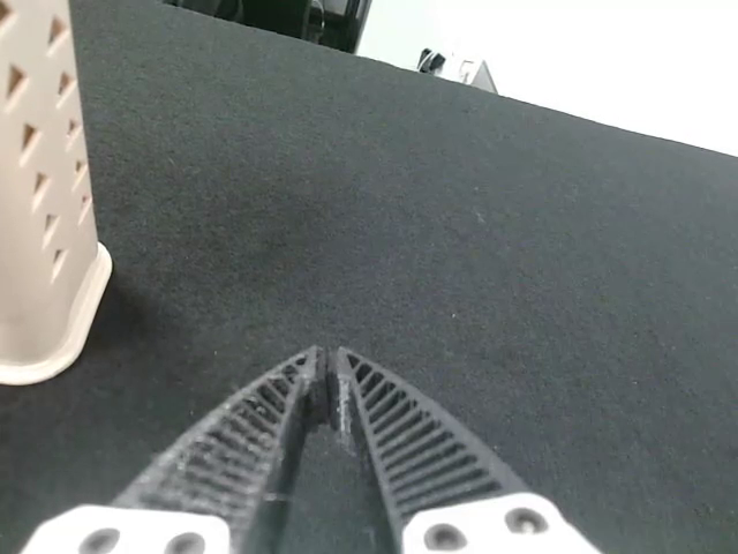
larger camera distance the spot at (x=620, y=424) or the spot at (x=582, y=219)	spot at (x=582, y=219)
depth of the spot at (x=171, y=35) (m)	0.366
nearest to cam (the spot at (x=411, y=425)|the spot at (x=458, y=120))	spot at (x=411, y=425)
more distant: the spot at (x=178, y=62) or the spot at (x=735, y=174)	spot at (x=735, y=174)
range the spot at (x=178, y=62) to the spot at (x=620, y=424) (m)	0.338
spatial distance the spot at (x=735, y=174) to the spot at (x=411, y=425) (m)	0.522
